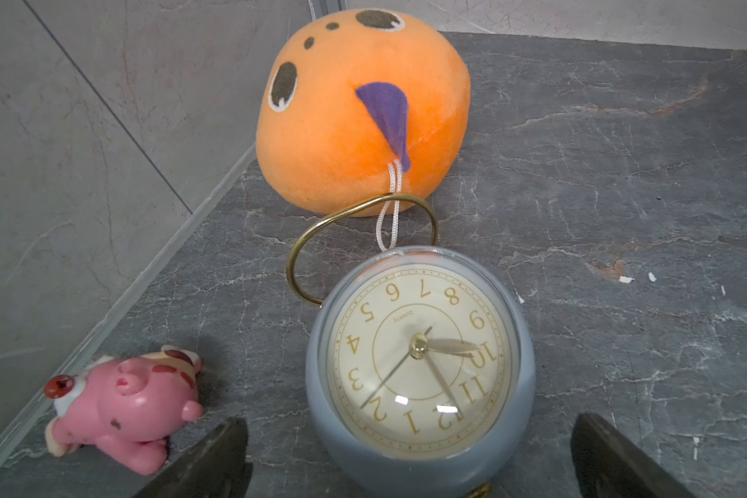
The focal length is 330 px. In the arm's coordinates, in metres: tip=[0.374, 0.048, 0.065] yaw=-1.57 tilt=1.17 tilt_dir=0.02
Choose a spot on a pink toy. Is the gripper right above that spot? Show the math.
Pink toy: pixel (126, 413)
Where the gripper would land: (413, 449)
Gap right in the image ≈ -0.112 m
Gap up in the image ≈ 0.017 m
Image right, in the arm's axes = (cos(yaw), sin(yaw)) = (cos(-1.57), sin(-1.57)) = (0.001, -1.000)
Image up, in the arm's axes = (-sin(yaw), cos(yaw)) = (1.000, 0.001)
Move = gap right · image right + gap up · image up = -0.112 · (0.001, -1.000) + 0.017 · (1.000, 0.001) = (0.017, 0.112) m
New position = tip + move = (0.374, 0.048) + (0.017, 0.112) = (0.391, 0.160) m
Distance to move = √(0.017² + 0.112²) = 0.113 m
Lined up (within 0.02 m)? 0.113 ≥ 0.02, so no
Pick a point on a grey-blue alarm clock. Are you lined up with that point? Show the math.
Grey-blue alarm clock: pixel (421, 371)
Where the gripper would land: (413, 449)
Gap right in the image ≈ 0.004 m
Gap up in the image ≈ 0.023 m
Image right, in the arm's axes = (cos(yaw), sin(yaw)) = (cos(-1.57), sin(-1.57)) = (0.001, -1.000)
Image up, in the arm's axes = (-sin(yaw), cos(yaw)) = (1.000, 0.001)
Move = gap right · image right + gap up · image up = 0.004 · (0.001, -1.000) + 0.023 · (1.000, 0.001) = (0.023, -0.004) m
New position = tip + move = (0.374, 0.048) + (0.023, -0.004) = (0.397, 0.044) m
Distance to move = √(0.023² + (-0.004)²) = 0.023 m
Lined up (within 0.02 m)? 0.023 ≥ 0.02, so no
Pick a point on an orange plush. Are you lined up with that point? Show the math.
Orange plush: pixel (364, 109)
Where the gripper would land: (413, 449)
Gap right in the image ≈ -0.017 m
Gap up in the image ≈ 0.115 m
Image right, in the arm's axes = (cos(yaw), sin(yaw)) = (cos(-1.57), sin(-1.57)) = (0.001, -1.000)
Image up, in the arm's axes = (-sin(yaw), cos(yaw)) = (1.000, 0.001)
Move = gap right · image right + gap up · image up = -0.017 · (0.001, -1.000) + 0.115 · (1.000, 0.001) = (0.115, 0.017) m
New position = tip + move = (0.374, 0.048) + (0.115, 0.017) = (0.489, 0.065) m
Distance to move = √(0.115² + 0.017²) = 0.116 m
Lined up (within 0.02 m)? 0.116 ≥ 0.02, so no
